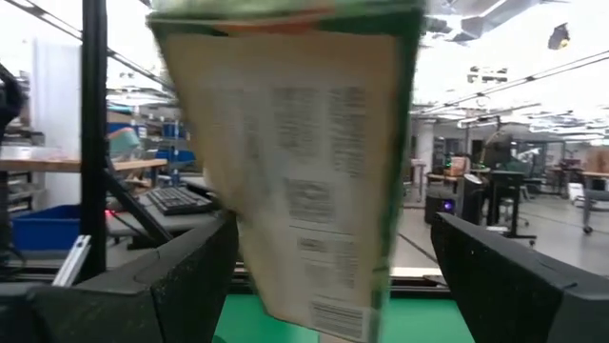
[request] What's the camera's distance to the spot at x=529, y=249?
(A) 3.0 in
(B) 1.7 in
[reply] (A) 3.0 in
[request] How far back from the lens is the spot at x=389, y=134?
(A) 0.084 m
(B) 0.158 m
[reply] (A) 0.084 m
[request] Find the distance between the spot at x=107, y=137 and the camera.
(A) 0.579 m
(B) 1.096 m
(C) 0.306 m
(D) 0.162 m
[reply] (A) 0.579 m
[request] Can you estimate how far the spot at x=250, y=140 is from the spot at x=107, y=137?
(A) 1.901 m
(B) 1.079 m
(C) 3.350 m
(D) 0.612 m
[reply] (D) 0.612 m
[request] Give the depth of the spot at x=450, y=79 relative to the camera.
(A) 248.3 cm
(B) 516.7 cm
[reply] (B) 516.7 cm
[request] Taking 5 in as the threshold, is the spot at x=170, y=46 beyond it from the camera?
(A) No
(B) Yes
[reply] (A) No
